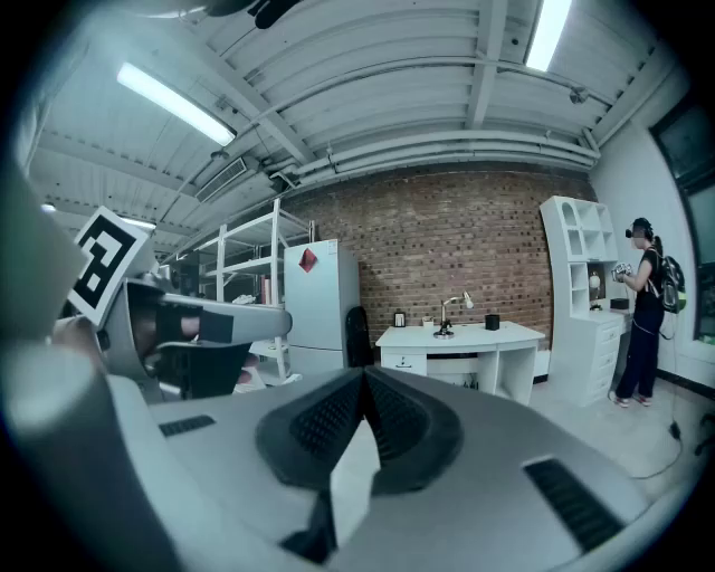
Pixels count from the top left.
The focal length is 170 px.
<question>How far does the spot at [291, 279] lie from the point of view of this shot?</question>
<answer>135.0 cm.</answer>
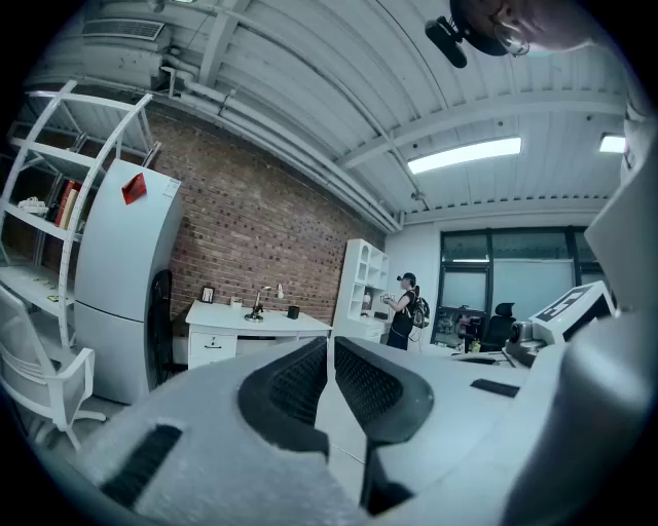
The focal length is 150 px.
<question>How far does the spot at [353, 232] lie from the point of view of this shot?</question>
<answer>264.4 cm.</answer>
